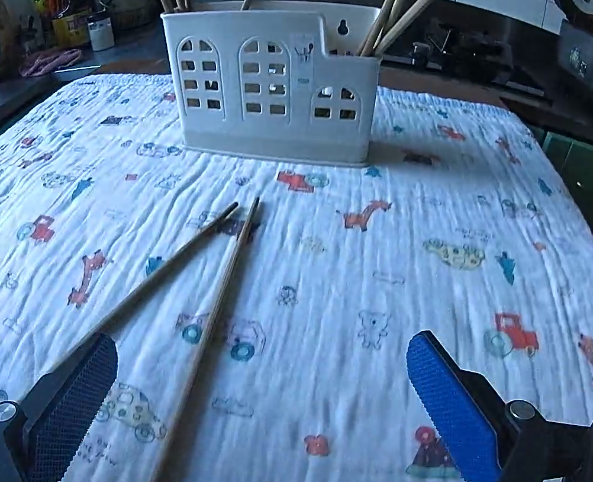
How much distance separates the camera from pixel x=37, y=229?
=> I'd estimate 262 mm.
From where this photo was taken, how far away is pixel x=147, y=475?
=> About 142 mm from the camera.
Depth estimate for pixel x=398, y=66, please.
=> Maybe 662 mm.
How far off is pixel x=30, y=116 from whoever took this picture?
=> Roughly 452 mm from the viewpoint.
